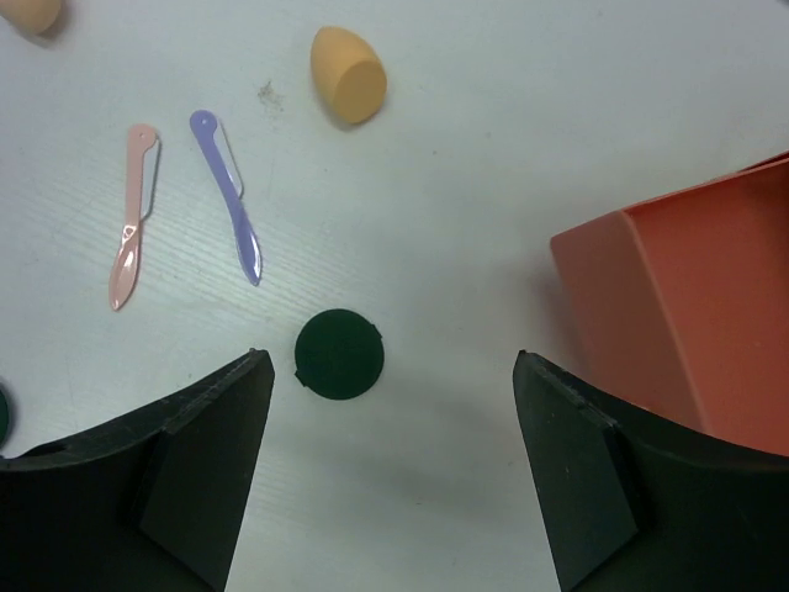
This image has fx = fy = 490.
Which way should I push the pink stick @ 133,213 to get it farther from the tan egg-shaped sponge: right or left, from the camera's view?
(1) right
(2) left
(2) left
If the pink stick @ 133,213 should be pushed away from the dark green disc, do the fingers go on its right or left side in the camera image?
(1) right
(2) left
(1) right
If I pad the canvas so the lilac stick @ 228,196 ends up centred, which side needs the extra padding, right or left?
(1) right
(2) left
(2) left
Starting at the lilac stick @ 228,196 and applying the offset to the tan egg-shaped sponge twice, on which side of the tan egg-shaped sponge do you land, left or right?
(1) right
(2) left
(1) right
